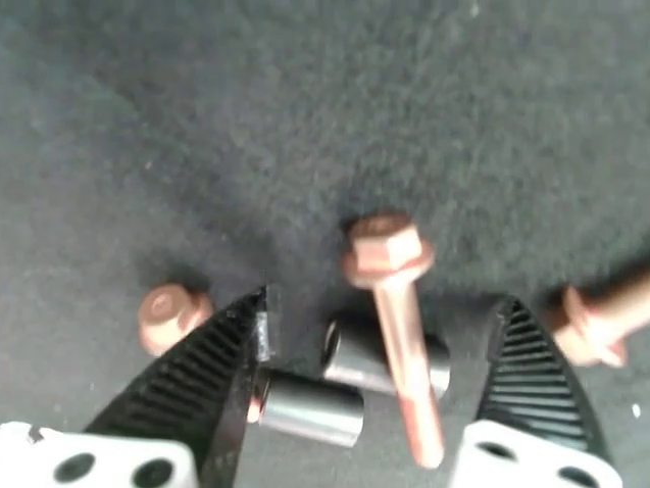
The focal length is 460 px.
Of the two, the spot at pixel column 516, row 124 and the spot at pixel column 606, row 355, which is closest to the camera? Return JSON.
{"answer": "spot at pixel column 516, row 124"}

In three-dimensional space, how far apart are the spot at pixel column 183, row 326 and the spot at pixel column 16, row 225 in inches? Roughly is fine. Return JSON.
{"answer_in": 2}

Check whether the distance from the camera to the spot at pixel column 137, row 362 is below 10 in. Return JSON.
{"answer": true}

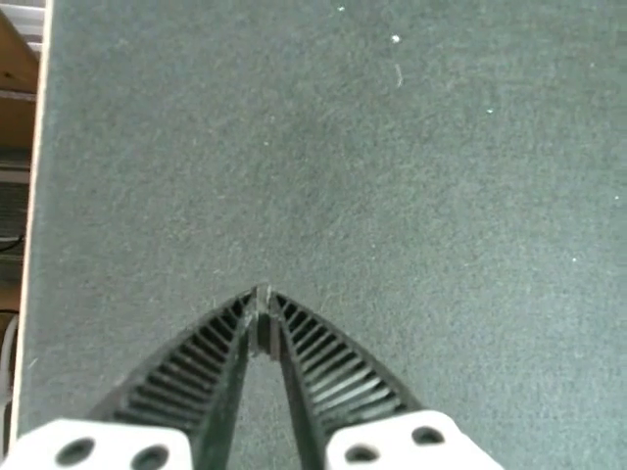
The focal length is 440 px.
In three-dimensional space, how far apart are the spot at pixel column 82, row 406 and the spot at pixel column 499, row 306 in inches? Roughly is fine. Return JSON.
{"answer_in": 7}

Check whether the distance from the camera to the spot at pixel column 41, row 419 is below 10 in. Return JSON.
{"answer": true}

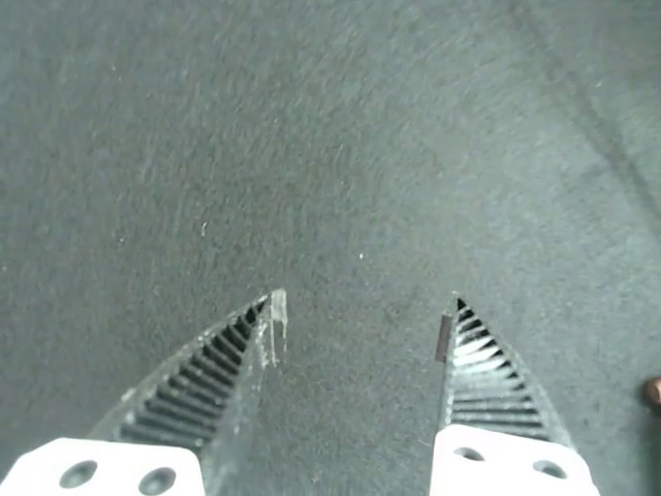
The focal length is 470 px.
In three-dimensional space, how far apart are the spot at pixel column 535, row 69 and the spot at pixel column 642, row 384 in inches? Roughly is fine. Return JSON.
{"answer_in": 6}

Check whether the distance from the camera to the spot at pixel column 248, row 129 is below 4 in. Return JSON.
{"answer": false}

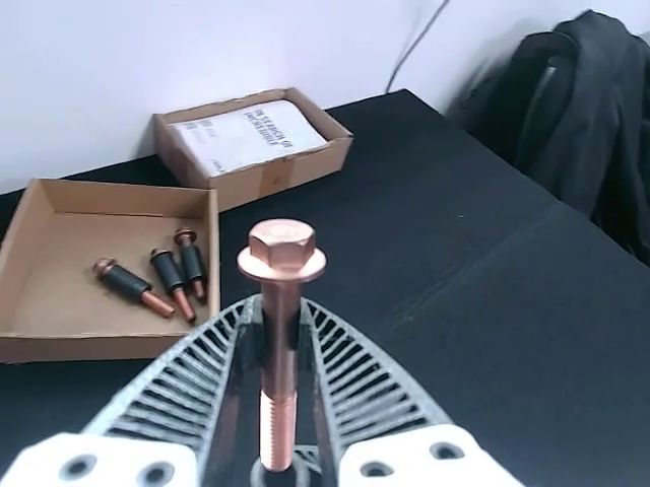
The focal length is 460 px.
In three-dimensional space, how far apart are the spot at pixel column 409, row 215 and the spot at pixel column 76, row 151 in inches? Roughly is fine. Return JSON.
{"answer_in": 14}

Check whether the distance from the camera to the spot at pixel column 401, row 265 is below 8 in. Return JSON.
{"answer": false}

